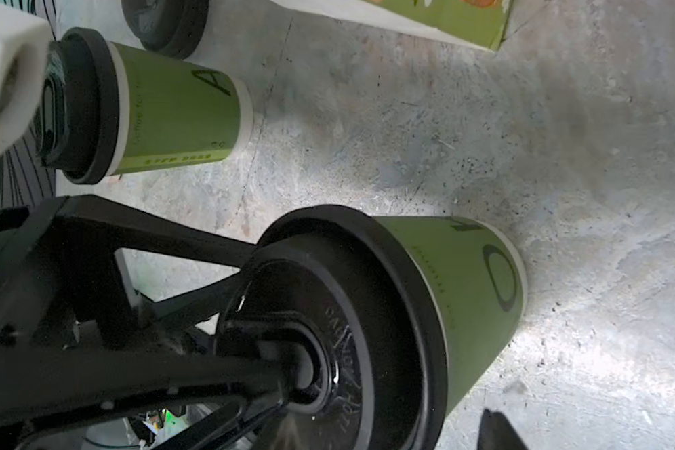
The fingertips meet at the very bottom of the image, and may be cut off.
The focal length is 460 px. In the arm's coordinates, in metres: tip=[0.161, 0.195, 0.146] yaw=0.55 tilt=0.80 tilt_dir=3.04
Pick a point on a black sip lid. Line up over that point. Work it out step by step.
Black sip lid: pixel (391, 340)
Going straight down, the gripper lands at: (379, 438)
Error right in the image ≈ -0.019 m (measured in the arm's xy plane; from this camera angle, the point appears right of the landing spot)
Error up in the image ≈ 0.007 m
Image right, in the arm's axes = (cos(yaw), sin(yaw)) = (cos(0.55), sin(0.55)) = (0.853, 0.523)
Image up, in the arm's axes = (-sin(yaw), cos(yaw)) = (-0.523, 0.853)
Move = error right × image right + error up × image up = -0.019 × (0.853, 0.523) + 0.007 × (-0.523, 0.853) = (-0.020, -0.004) m
Goal = tip + move = (0.161, 0.195) + (-0.020, -0.004) = (0.141, 0.191) m
Length of the move = √((-0.020)² + (-0.004)²) = 0.02040 m
Lined up before the move (within 0.02 m)? 0.02040 ≥ 0.02, so no
